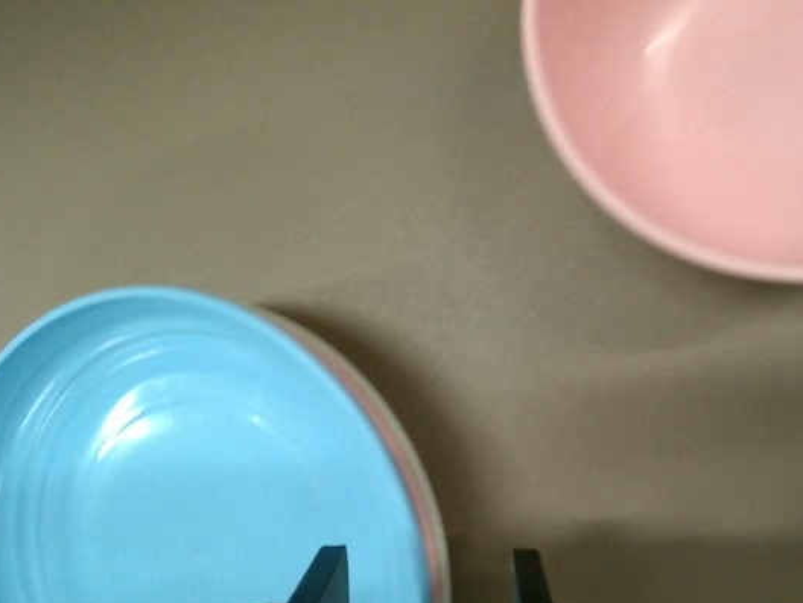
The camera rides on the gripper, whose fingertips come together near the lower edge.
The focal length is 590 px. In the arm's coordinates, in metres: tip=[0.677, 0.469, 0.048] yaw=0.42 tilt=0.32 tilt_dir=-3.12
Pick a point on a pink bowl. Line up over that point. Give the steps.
Pink bowl: pixel (756, 124)
Where the gripper would land: (479, 534)
Offset right in the image ≈ 0.092 m
Offset up in the image ≈ 0.131 m
Image right, in the arm's axes = (cos(yaw), sin(yaw)) = (cos(0.42), sin(0.42)) = (0.913, 0.408)
Image up, in the arm's axes = (-sin(yaw), cos(yaw)) = (-0.408, 0.913)
Move = offset right * image right + offset up * image up = 0.092 * (0.913, 0.408) + 0.131 * (-0.408, 0.913) = (0.031, 0.157) m
Goal = tip + move = (0.677, 0.469) + (0.031, 0.157) = (0.708, 0.626) m
Length of the move = sqrt(0.031^2 + 0.157^2) = 0.160 m
Lined up already (within 0.02 m)? 0.160 >= 0.02, so no
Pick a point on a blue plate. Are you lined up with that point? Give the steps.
Blue plate: pixel (177, 489)
Where the gripper would land: (479, 534)
Offset right in the image ≈ -0.113 m
Offset up in the image ≈ 0.016 m
Image right, in the arm's axes = (cos(yaw), sin(yaw)) = (cos(0.42), sin(0.42)) = (0.913, 0.408)
Image up, in the arm's axes = (-sin(yaw), cos(yaw)) = (-0.408, 0.913)
Move = offset right * image right + offset up * image up = -0.113 * (0.913, 0.408) + 0.016 * (-0.408, 0.913) = (-0.110, -0.031) m
Goal = tip + move = (0.677, 0.469) + (-0.110, -0.031) = (0.567, 0.438) m
Length of the move = sqrt((-0.110)^2 + (-0.031)^2) = 0.114 m
Lined up (within 0.02 m)? 0.114 >= 0.02, so no
